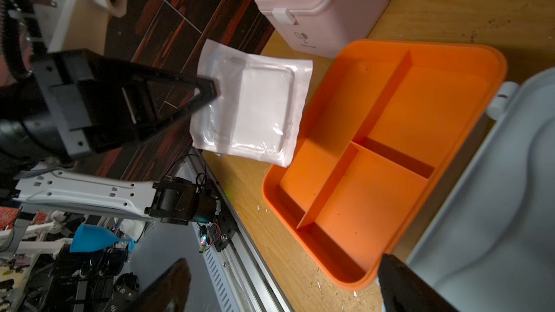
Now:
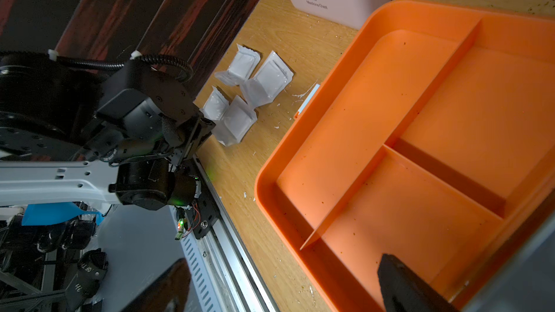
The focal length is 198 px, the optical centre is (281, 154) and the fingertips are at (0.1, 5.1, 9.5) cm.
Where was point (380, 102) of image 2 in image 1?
[351, 113]
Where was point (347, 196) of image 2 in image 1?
[331, 185]
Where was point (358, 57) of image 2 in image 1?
[333, 82]
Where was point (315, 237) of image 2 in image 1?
[308, 219]
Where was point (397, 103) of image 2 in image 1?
[362, 112]
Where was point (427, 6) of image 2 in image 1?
[376, 43]
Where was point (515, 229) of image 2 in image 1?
[435, 185]
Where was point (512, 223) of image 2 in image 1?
[432, 181]
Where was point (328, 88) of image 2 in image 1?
[313, 106]
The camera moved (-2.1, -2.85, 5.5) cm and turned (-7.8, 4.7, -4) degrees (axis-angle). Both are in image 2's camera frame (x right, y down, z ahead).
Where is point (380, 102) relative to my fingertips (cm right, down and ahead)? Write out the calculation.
In image 1: (351, 113)
Lens distortion: small
Without the rotation = (351, 113) rotated by (7.8, -4.7, 4) degrees = (339, 90)
Parallax in x = 339 - 380 = -41 px
Pixels from centre = 339 - 281 = 58 px
Depth = (focal length * move right - pixels from centre * move ahead) / parallax = (198 * (-2.1) - 58 * 5.5) / (-41) = (-415.8 - 319) / (-41) = -734.8 / (-41) = 17.9 cm
Right of the camera: about 9.0 cm
Down from the camera: about -4.4 cm
From the fingertips = (right, down, depth) - fingertips = (9.0, -4.4, 17.9) - (0.1, 5.1, 9.5) = (8.9, -9.5, 8.4) cm
Between the fingers? no
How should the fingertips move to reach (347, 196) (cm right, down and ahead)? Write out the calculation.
In image 1: (331, 185)
Lens distortion: small
Without the rotation = (331, 185) rotated by (7.8, -4.7, 4) degrees = (312, 160)
Parallax in y = 160 - 196 = -36 px
Pixels from centre = 160 - 154 = 6 px
Depth = (focal length * move down - pixels from centre * move ahead) / parallax = (198 * (-2.85) - 6 * 5.5) / (-36) = (-564.3 - 33) / (-36) = -597.3 / (-36) = 16.6 cm
Right of the camera: about 5.6 cm
Down from the camera: about 3.3 cm
From the fingertips = (right, down, depth) - fingertips = (5.6, 3.3, 16.6) - (0.1, 5.1, 9.5) = (5.5, -1.8, 7.1) cm
Between the fingers? no
